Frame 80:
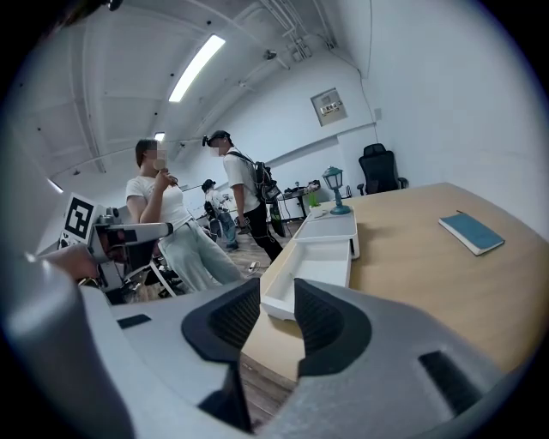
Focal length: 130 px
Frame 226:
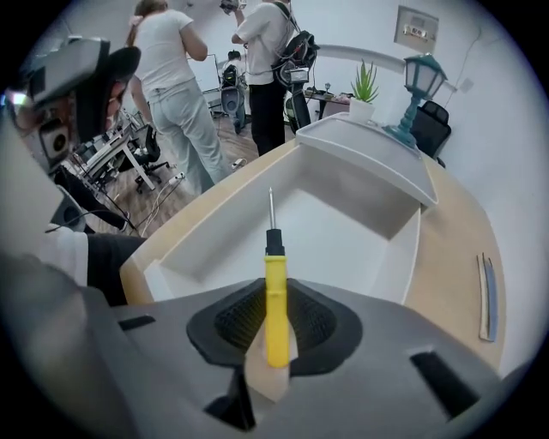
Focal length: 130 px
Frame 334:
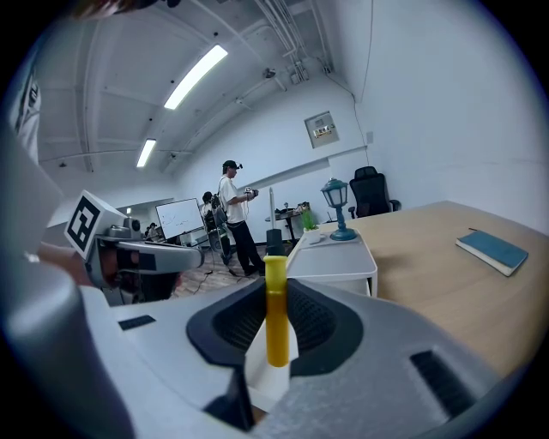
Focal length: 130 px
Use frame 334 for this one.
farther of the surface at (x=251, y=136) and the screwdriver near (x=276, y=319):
surface at (x=251, y=136)
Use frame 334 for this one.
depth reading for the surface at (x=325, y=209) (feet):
7.2
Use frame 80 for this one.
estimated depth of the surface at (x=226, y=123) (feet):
9.0
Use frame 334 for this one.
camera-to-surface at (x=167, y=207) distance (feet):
10.0
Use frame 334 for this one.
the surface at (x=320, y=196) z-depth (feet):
7.2
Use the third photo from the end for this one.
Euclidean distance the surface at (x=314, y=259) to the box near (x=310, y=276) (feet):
0.2
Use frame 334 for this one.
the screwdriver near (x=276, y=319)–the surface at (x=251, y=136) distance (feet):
9.7
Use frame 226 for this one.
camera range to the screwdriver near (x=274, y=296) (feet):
0.3
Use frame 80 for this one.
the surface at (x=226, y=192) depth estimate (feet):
12.1
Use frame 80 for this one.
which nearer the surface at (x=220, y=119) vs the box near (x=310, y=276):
box near (x=310, y=276)
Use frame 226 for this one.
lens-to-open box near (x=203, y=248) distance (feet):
0.4
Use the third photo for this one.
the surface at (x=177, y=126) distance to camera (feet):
7.4
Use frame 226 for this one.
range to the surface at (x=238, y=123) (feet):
7.4
